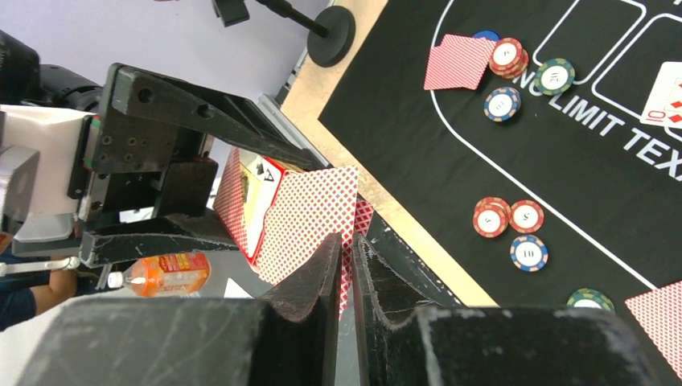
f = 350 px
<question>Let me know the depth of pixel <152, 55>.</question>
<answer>approximately 23 inches</answer>
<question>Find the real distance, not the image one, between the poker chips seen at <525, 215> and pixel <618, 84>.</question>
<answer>approximately 7 inches</answer>
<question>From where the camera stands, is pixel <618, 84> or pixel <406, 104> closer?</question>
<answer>pixel <618, 84></answer>
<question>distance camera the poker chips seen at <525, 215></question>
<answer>approximately 16 inches</answer>
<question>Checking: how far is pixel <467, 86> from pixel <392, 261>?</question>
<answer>approximately 11 inches</answer>
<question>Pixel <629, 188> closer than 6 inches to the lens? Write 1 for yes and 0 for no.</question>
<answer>0</answer>
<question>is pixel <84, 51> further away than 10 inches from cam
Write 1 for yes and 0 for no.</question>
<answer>1</answer>
